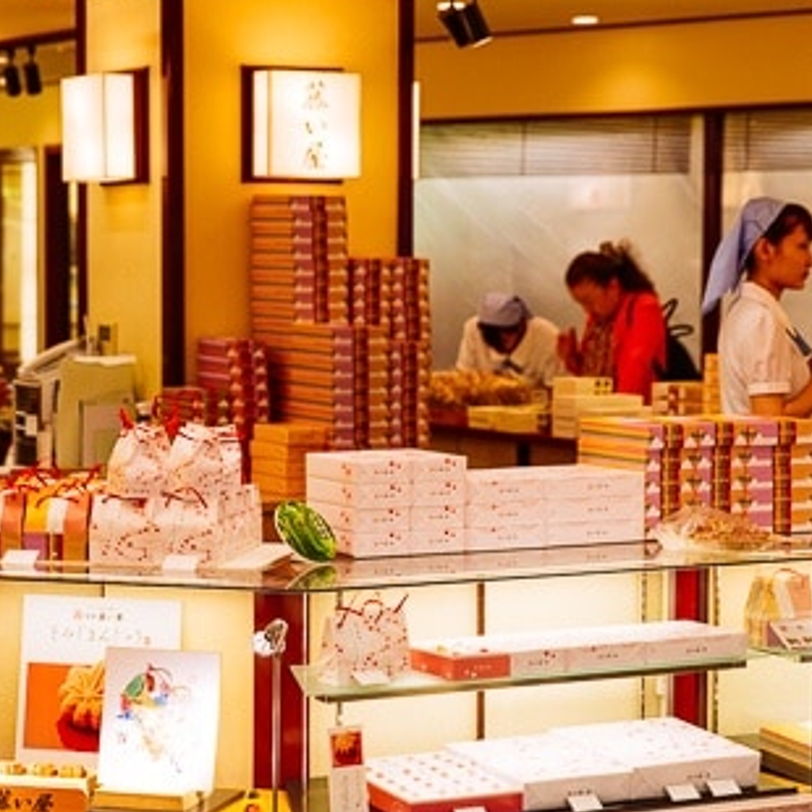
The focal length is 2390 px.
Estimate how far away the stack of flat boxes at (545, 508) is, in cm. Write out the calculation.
Endpoints: (465, 510), (645, 502)
Physical span ≈ 39.7 cm
Span in pixels = √((645 − 465)² + (510 − 502)²) = 180 px
Distance = focal length × physical span ÷ span in pixels = 2390 × 39.7 ÷ 180 = 527.1 cm
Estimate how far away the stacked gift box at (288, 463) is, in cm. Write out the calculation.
Endpoints: (276, 422), (276, 504)
Physical span ≈ 25.9 cm
Span in pixels = 504 − 422 = 82 px
Distance = focal length × physical span ÷ span in pixels = 2390 × 25.9 ÷ 82 = 754.9 cm
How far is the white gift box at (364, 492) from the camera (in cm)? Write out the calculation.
Endpoints: (305, 491), (410, 498)
Physical span ≈ 22.7 cm
Span in pixels = √((410 − 305)² + (498 − 491)²) = 105 px
Distance = focal length × physical span ÷ span in pixels = 2390 × 22.7 ÷ 105 = 516.7 cm
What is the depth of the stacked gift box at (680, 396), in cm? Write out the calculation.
Endpoints: (650, 399), (719, 399)
Physical span ≈ 28.6 cm
Span in pixels = 719 − 650 = 69 px
Distance = focal length × physical span ÷ span in pixels = 2390 × 28.6 ÷ 69 = 990.6 cm
